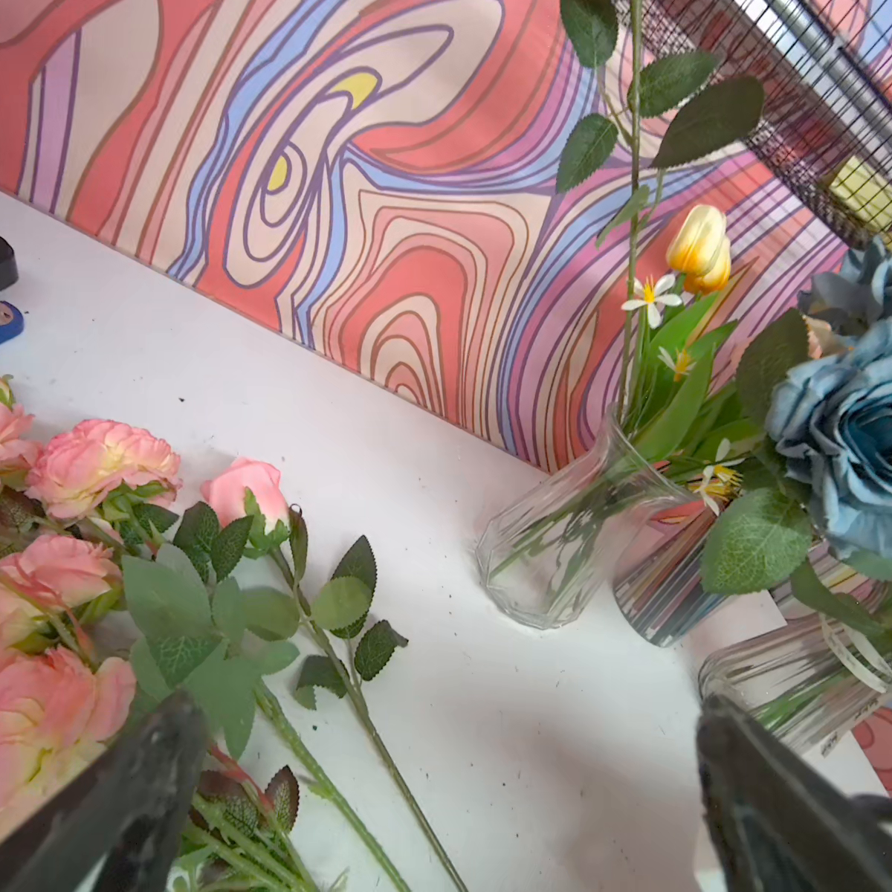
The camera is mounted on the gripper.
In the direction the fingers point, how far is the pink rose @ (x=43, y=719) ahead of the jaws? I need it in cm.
5.8 centimeters.
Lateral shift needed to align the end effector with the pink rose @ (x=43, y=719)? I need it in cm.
Left 14.6 centimeters.
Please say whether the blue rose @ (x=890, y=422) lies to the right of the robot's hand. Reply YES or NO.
YES.
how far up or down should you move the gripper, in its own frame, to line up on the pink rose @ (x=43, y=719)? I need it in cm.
Down 8.2 centimeters.
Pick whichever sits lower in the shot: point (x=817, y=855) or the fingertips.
Point (x=817, y=855).
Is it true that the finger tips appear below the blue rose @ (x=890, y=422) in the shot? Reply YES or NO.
YES.
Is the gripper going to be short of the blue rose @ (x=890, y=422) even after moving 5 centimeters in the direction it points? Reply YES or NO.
YES.
